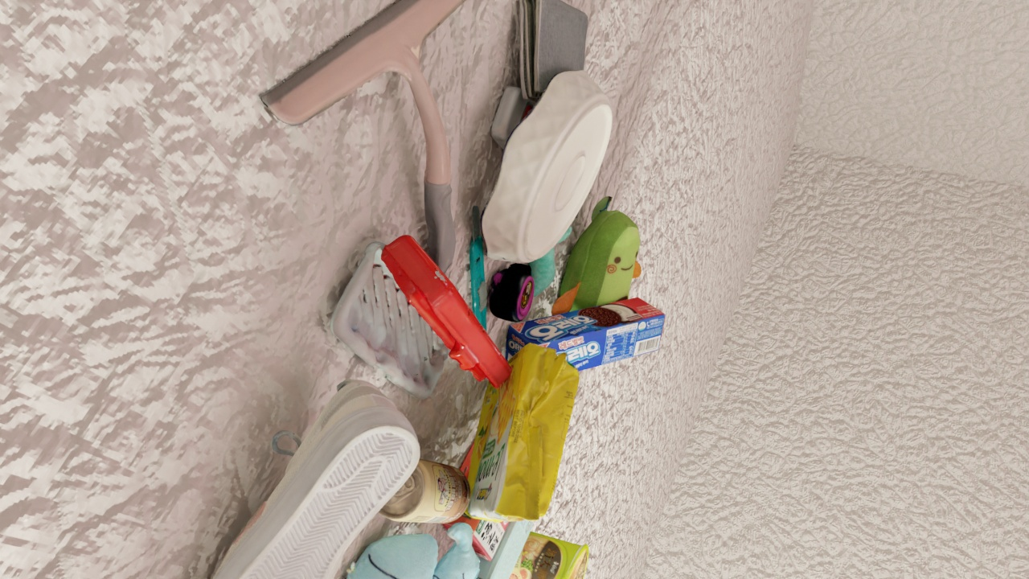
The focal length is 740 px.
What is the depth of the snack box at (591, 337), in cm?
90.6
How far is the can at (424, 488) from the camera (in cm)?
71.0
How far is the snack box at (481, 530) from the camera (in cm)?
88.9
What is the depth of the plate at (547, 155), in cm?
74.0
